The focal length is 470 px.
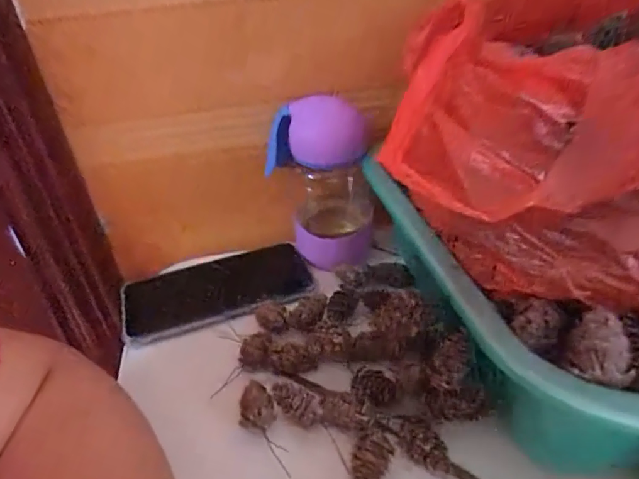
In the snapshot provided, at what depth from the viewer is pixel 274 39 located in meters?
0.440

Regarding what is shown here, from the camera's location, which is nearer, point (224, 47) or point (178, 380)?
point (178, 380)

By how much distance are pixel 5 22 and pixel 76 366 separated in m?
0.243

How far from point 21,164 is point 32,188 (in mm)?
22

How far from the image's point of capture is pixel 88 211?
16.33 inches

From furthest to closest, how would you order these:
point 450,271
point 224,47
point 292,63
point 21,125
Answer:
point 224,47 > point 292,63 > point 21,125 > point 450,271

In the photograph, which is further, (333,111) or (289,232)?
(289,232)

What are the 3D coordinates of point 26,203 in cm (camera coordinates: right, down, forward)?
(-25.5, -3.1, 40.2)

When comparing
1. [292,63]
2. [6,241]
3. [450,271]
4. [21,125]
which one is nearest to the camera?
[450,271]

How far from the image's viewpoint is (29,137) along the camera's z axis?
0.376m

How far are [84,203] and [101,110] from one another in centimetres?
8.2

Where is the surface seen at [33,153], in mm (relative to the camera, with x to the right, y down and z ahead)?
(-237, -71, 382)

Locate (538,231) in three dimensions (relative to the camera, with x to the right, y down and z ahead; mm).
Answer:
(102, -4, 222)

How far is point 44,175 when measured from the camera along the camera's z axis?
15.45 inches

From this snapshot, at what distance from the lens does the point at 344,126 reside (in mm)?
386

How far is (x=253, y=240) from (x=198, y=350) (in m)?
0.147

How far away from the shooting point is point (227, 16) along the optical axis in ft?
1.511

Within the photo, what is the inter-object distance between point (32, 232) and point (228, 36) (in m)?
0.277

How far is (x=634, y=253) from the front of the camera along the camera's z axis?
20.2 cm

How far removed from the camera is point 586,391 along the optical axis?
7.39 inches

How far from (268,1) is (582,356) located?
1.104 feet

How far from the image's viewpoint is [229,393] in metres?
0.321
